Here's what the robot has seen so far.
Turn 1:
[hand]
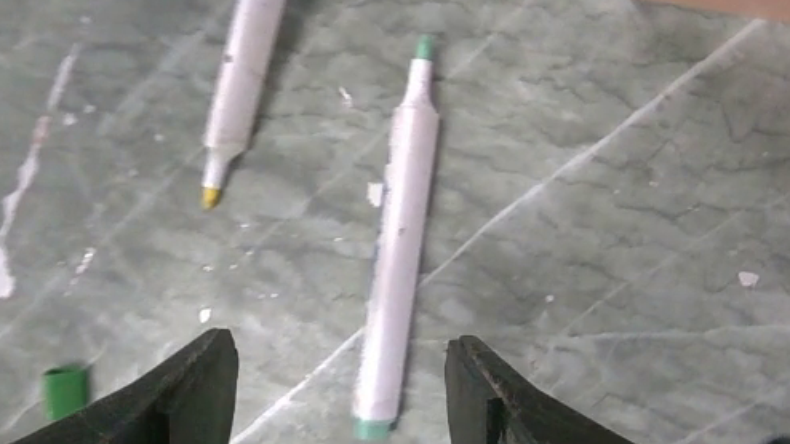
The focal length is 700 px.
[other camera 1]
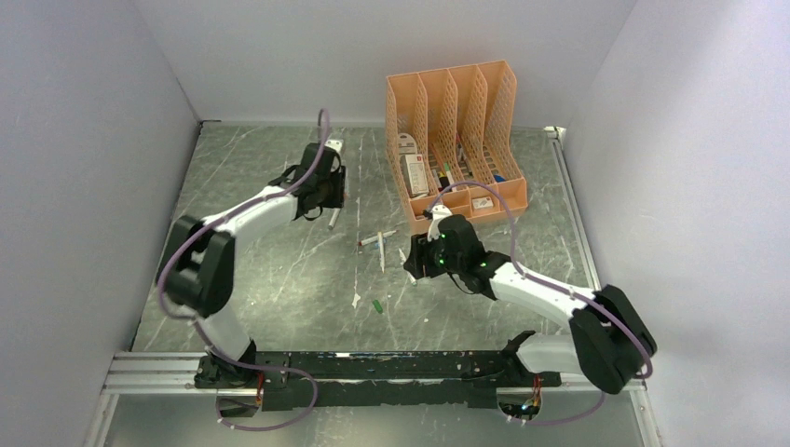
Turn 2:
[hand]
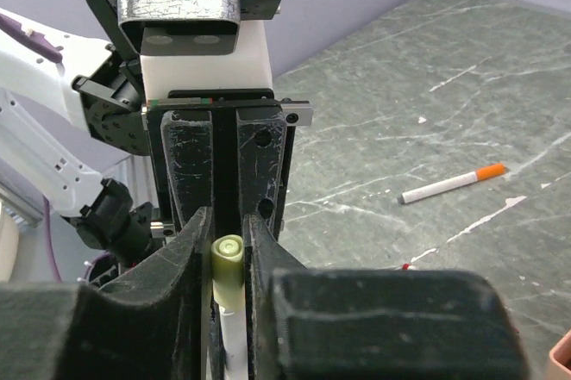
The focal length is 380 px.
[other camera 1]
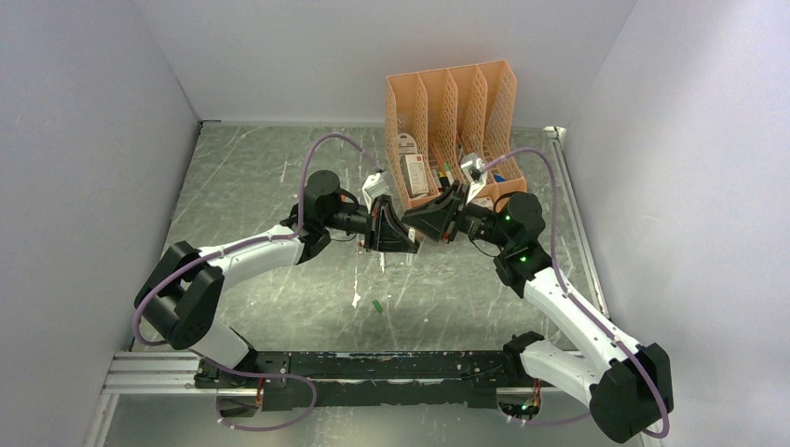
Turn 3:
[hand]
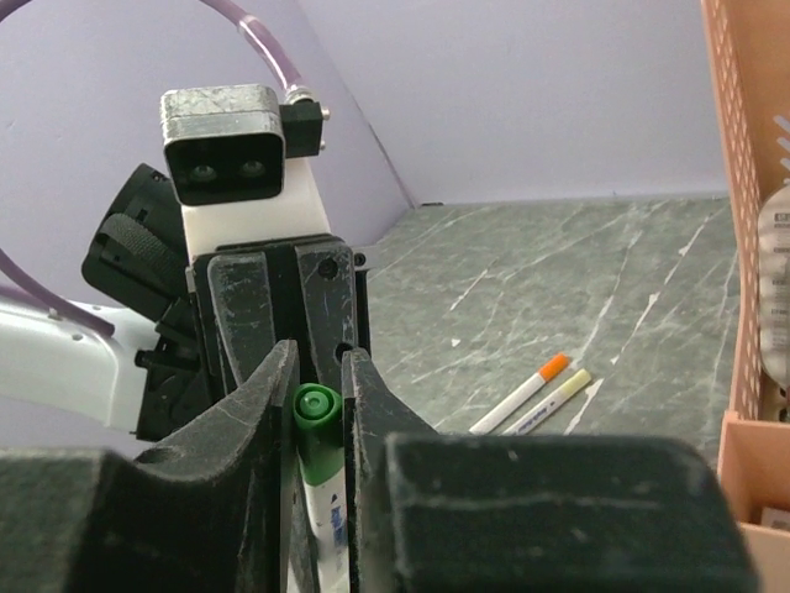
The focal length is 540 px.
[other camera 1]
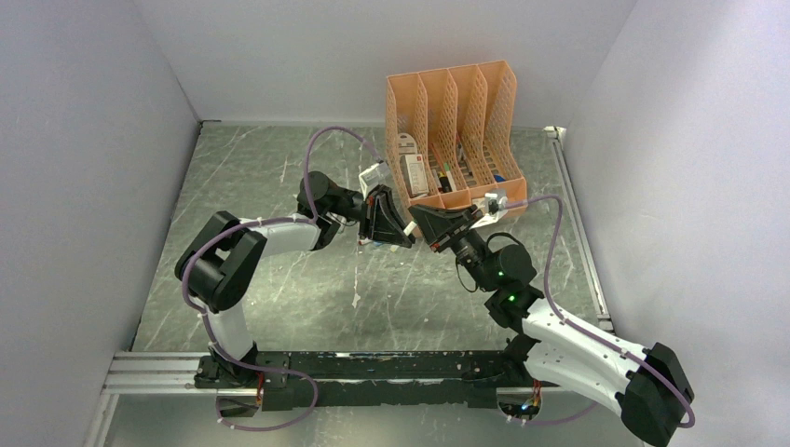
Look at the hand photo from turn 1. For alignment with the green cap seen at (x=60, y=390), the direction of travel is left.
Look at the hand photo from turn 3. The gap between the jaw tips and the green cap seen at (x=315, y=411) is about 21 mm.
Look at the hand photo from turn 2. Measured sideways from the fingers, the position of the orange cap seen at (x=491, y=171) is 293 mm right.
